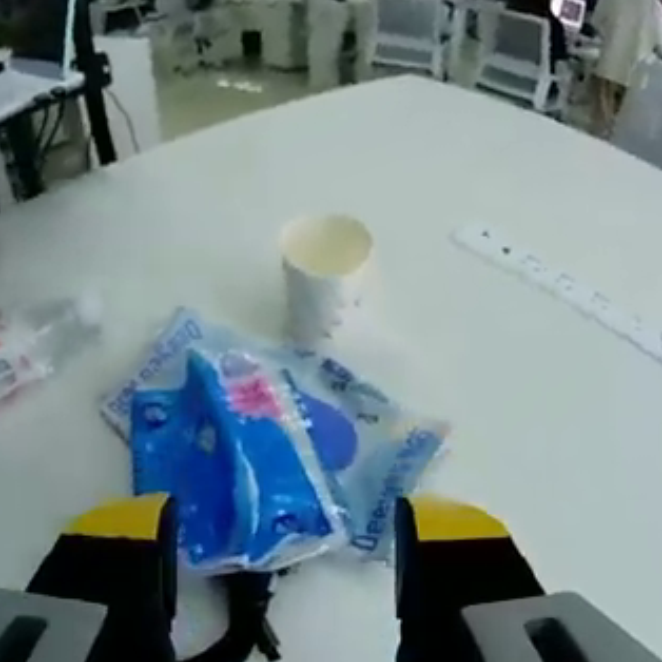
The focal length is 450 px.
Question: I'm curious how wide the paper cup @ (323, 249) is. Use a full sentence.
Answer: A gripper closing on the paper cup @ (323, 249) needs an opening of about 0.054 m.

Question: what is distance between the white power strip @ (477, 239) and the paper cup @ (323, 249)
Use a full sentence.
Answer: The segment joining the white power strip @ (477, 239) and the paper cup @ (323, 249) has a length of 0.225 m.

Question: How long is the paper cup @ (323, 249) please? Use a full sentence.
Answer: The longest side of the paper cup @ (323, 249) is approximately 0.090 m.

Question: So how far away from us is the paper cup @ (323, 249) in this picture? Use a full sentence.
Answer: The range from the camera to the paper cup @ (323, 249) is 0.305 m.

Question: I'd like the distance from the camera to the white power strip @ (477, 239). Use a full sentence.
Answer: The white power strip @ (477, 239) is at a depth of 0.435 m.

